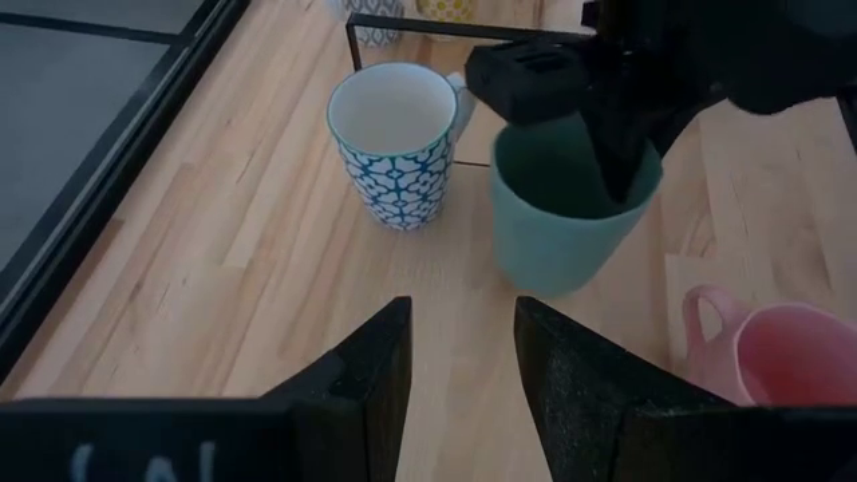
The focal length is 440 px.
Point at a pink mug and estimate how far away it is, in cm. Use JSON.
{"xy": [778, 360], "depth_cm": 30.0}
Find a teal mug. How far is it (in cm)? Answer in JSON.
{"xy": [564, 225], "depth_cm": 21.5}
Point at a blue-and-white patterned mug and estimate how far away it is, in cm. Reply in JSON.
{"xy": [399, 107], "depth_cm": 29.1}
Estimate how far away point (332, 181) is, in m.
0.437
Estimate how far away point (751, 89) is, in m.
0.164
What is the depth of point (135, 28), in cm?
201.3
